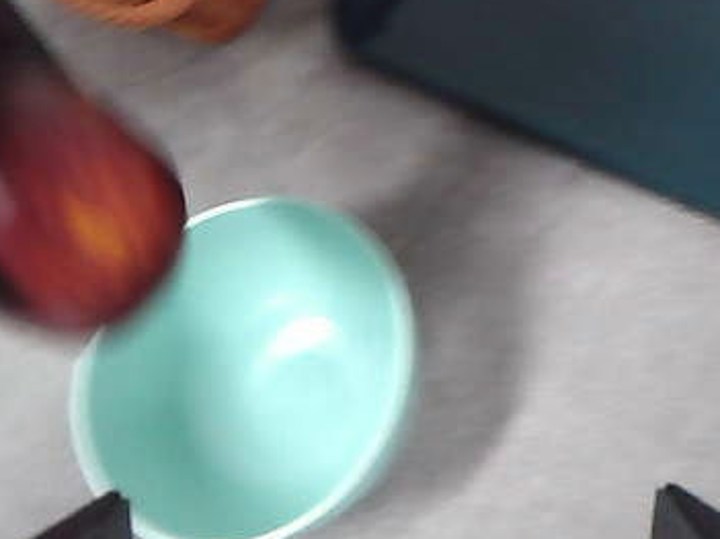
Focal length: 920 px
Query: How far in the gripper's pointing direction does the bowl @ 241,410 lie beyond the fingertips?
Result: I'd say 20.8 centimetres.
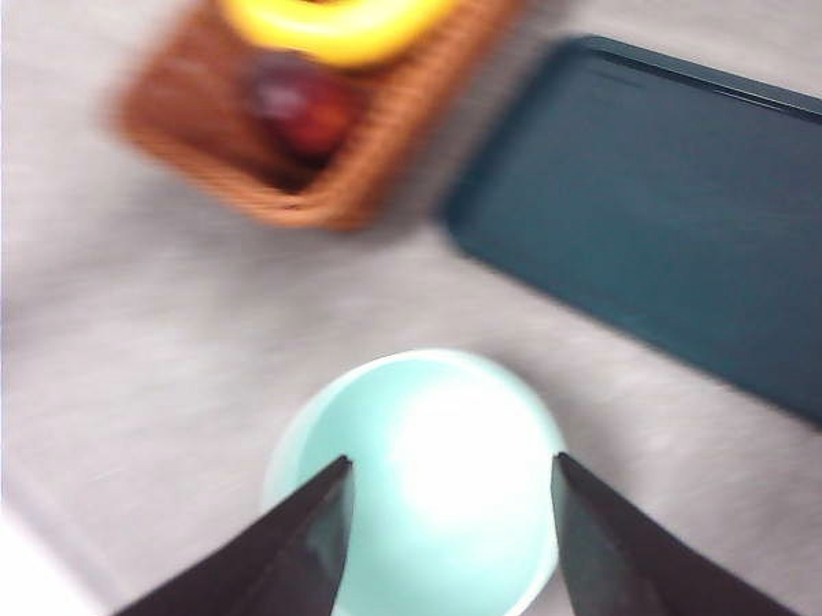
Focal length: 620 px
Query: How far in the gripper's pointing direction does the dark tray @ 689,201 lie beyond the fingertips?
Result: I'd say 21.8 centimetres.
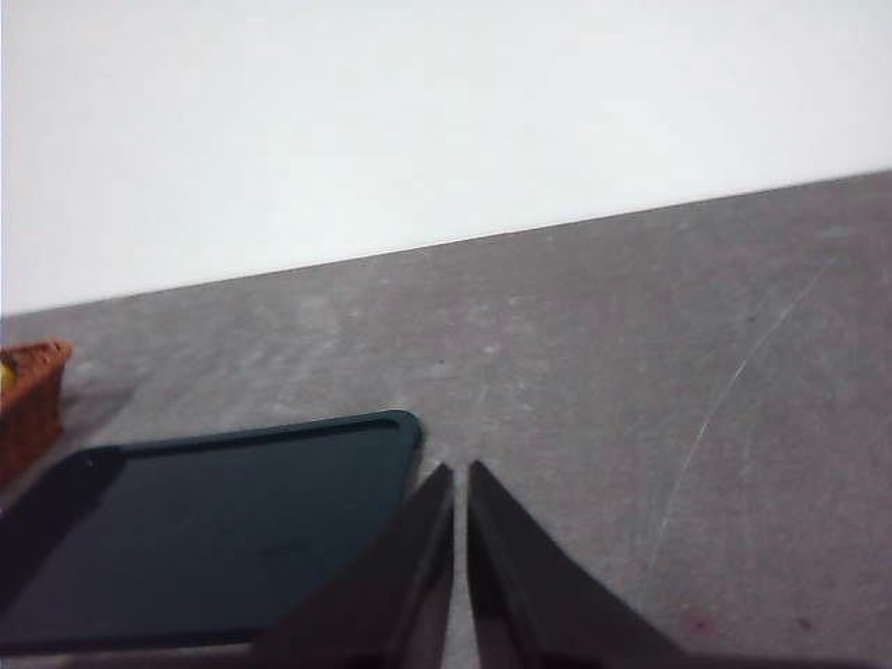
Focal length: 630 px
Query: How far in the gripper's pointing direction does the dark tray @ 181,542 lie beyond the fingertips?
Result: I'd say 17.8 centimetres.
